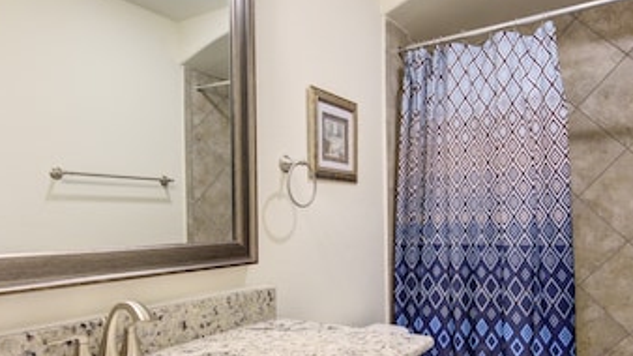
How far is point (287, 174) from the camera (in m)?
1.52
